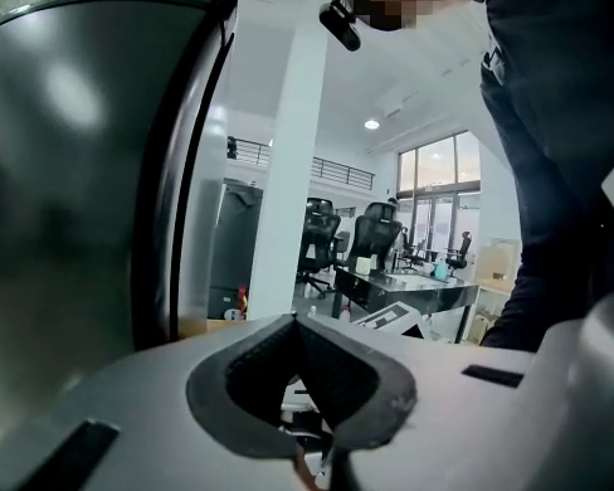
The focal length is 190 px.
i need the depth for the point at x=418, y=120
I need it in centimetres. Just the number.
492.9
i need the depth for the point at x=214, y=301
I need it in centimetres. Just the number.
129.7
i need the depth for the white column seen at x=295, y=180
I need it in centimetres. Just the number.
92.3
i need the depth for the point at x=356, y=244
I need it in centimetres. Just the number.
187.8
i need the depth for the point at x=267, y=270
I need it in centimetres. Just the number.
105.8
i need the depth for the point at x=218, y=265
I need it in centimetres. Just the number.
127.4
